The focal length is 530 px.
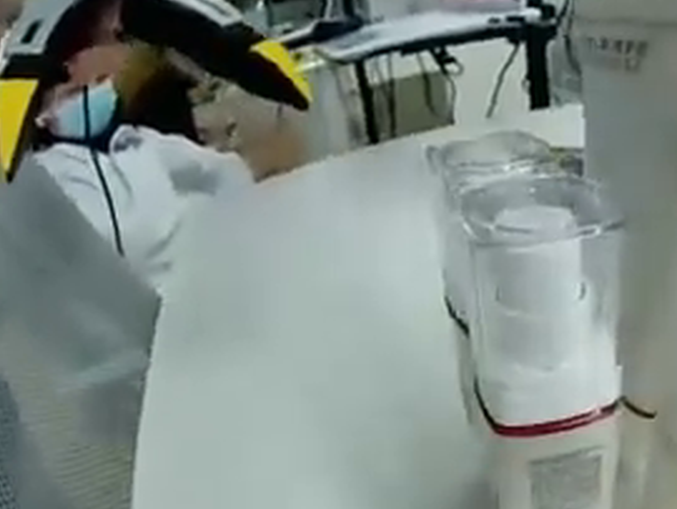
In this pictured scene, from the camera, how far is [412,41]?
0.62 m

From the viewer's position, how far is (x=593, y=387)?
0.286 feet

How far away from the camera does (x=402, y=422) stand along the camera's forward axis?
0.705 ft

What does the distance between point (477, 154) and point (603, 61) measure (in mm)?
46

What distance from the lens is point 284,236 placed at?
44.4 cm

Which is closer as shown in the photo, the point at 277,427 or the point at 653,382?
the point at 653,382

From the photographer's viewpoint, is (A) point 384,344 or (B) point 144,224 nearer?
(A) point 384,344

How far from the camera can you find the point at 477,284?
3.59 inches

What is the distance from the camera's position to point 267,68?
278 millimetres

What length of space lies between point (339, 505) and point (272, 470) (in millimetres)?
40

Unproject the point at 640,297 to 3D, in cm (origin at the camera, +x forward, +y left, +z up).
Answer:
(12.7, -8.2, -0.9)

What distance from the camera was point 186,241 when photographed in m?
0.52

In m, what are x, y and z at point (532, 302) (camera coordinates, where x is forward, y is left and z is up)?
(0.085, -0.033, -0.008)

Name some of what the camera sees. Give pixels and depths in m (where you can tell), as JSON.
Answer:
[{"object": "similar bottle", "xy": [490, 221], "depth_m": 0.090}, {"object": "tall white tube", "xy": [650, 83], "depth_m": 0.107}, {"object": "small clear-capped bottle", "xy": [545, 397]}]

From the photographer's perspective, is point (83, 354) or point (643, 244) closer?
point (643, 244)

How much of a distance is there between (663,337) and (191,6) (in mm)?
291

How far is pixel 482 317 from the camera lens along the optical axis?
0.305 ft

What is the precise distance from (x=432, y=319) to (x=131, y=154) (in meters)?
0.83
